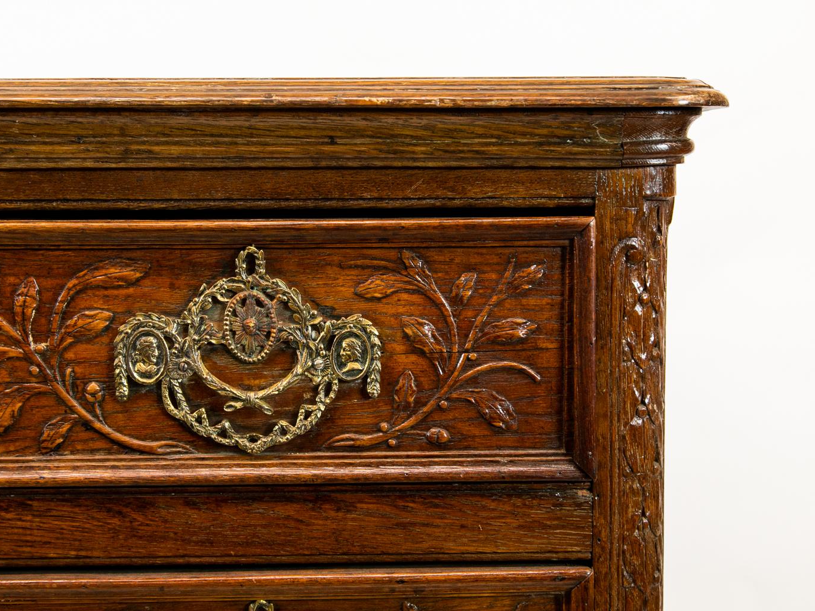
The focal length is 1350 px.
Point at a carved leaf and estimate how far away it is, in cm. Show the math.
Pixel: (96, 280)
Endpoints: (51, 314), (142, 261)
Apparent size = √((142 − 51)² + (314 − 261)²) = 105 px
Actual size ≈ 6.8 cm
Depth = focal length × actual size / apparent size = 1350 × 6.8 / 105 = 87.4 cm
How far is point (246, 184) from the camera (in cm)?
85.6
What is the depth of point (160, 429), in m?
0.879
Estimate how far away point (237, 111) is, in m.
0.829
